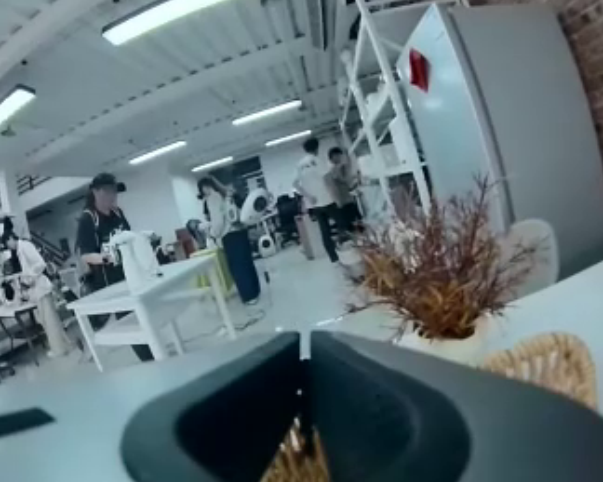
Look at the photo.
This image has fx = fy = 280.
depth reading for pixel <460, 160> (metres):
0.92
depth of pixel <337, 157> (metres):
3.50
depth to pixel <105, 21> (metres):
1.66
range pixel <105, 21> to pixel <121, 53> (metres):
0.55
Distance (pixel <213, 38>, pixel <479, 166>) (metres):
2.98
